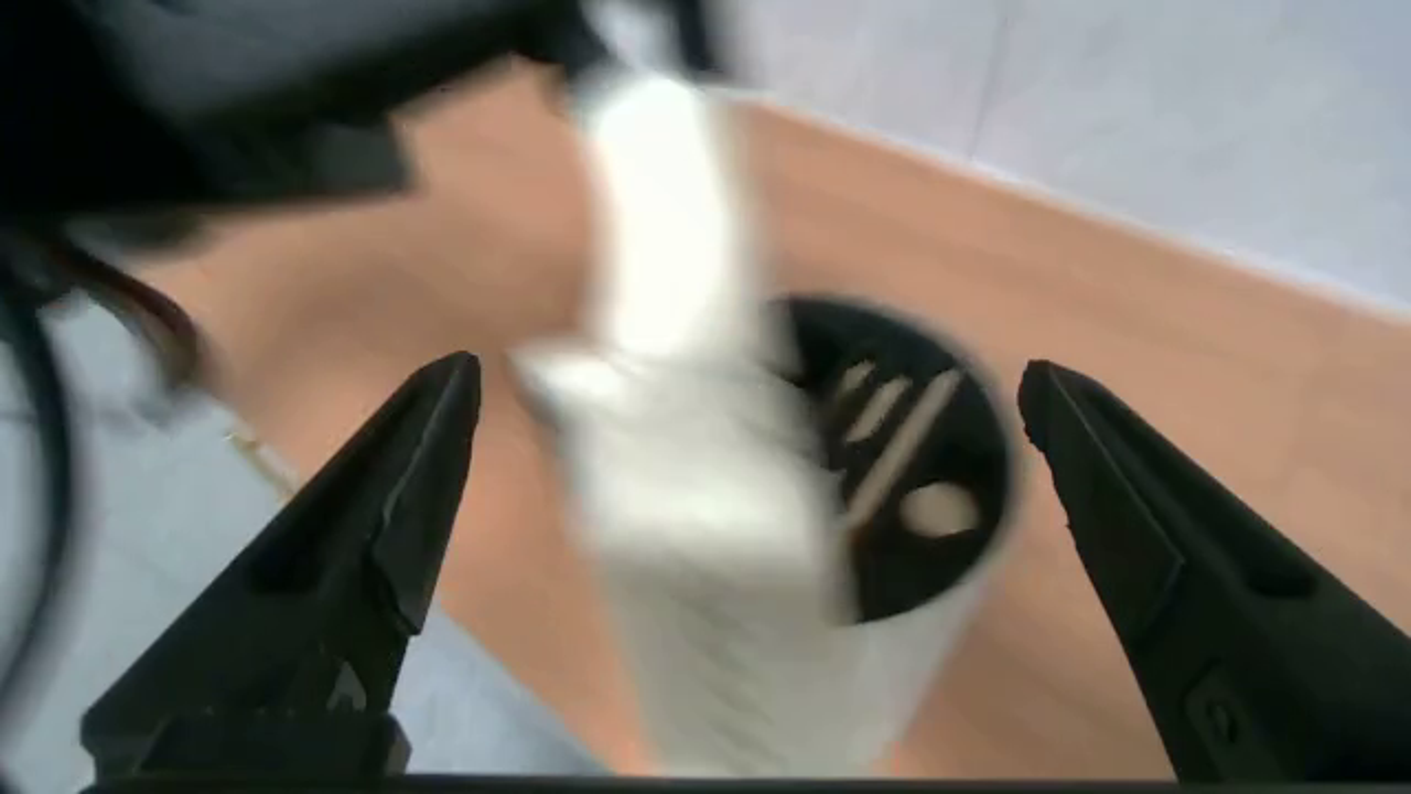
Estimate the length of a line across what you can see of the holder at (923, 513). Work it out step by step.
Physical span ~ 5.4 cm
Edges: (843, 526), (1013, 499)
Apparent span = sqrt((1013 - 843)**2 + (526 - 499)**2) = 172 px
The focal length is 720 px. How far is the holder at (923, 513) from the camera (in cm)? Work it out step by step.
Depth = focal length * physical span / apparent span = 720 * 5.4 / 172 = 22.6 cm
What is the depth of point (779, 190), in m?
0.690
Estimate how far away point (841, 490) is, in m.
0.237
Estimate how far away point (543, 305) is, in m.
0.604
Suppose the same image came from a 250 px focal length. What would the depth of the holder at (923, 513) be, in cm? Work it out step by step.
Depth = focal length * physical span / apparent span = 250 * 5.4 / 172 = 7.8 cm
